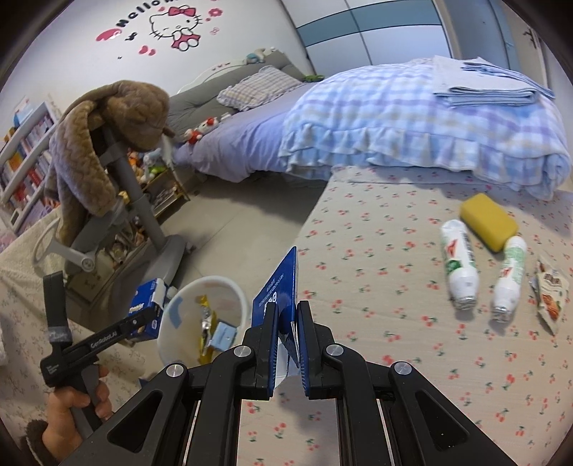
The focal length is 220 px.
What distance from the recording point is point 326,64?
1.876 m

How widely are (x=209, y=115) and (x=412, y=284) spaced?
1.696m

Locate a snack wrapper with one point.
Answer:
[550,290]

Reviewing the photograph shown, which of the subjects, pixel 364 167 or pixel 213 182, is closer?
pixel 364 167

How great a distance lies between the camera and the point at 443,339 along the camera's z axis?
0.572 ft

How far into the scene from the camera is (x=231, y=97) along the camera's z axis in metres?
1.349

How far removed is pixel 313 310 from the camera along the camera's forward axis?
0.260m

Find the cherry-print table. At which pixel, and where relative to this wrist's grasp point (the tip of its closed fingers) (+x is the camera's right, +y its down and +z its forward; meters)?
[376, 251], offset (0.118, -0.038, 0.153)

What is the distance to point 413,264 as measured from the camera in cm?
24.7

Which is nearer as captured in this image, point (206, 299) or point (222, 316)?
point (206, 299)

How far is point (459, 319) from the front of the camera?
17.9 cm

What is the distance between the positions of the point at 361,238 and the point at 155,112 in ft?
2.626

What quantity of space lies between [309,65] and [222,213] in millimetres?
2305

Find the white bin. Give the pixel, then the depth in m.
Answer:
(229,286), 0.361 m

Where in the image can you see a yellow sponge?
(489,220)

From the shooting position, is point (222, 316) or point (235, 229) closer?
point (222, 316)

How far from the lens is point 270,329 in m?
0.091

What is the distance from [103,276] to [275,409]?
1744mm

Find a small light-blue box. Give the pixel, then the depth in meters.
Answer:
(223, 335), 0.369 meters

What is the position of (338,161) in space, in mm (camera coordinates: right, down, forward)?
(113, -203, 456)

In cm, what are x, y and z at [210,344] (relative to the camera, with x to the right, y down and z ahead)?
(-14.1, 16.6, 35.7)

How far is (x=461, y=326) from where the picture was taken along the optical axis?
17.3cm
